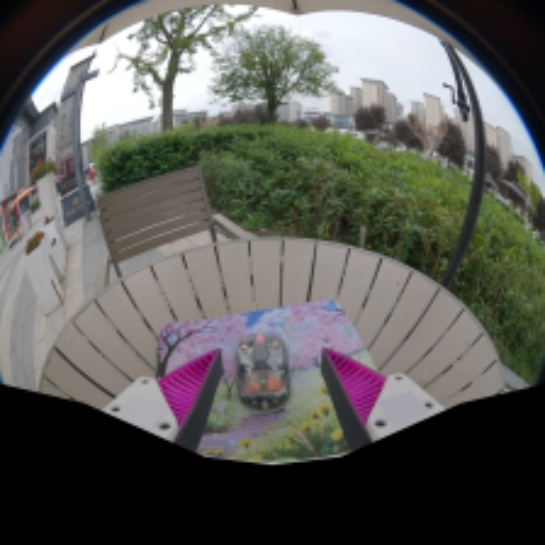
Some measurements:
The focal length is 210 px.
**depth of pixel (x=125, y=135)
(Unit: m)**
3.141 m

**Tell me how far into the scene pixel (x=363, y=310) sits, measured from the camera. (Unit: m)**
0.307 m

**So how far away from us is pixel (x=302, y=392) in this picture in m?**
0.207 m

